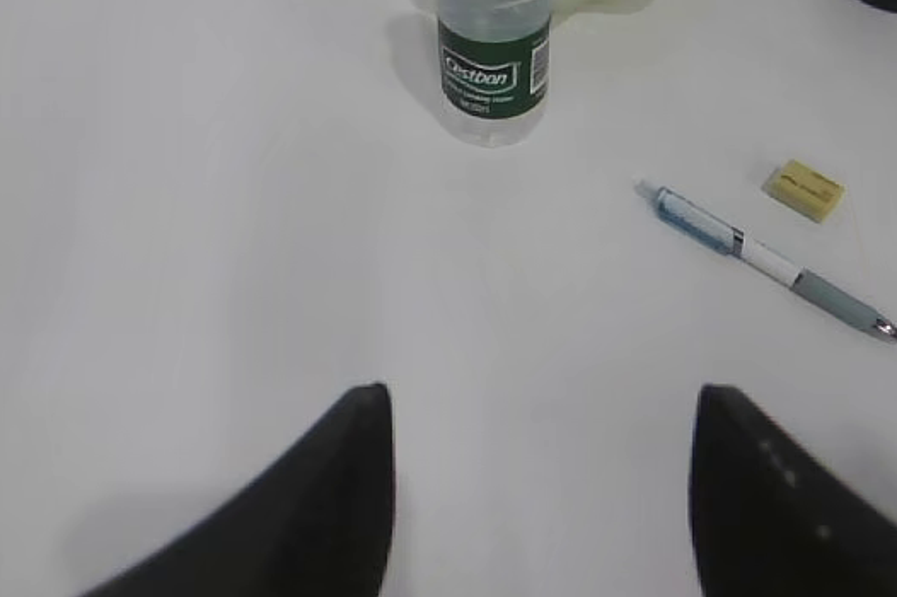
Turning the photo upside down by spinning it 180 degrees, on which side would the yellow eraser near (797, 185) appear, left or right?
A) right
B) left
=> B
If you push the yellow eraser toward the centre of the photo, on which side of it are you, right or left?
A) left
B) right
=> B
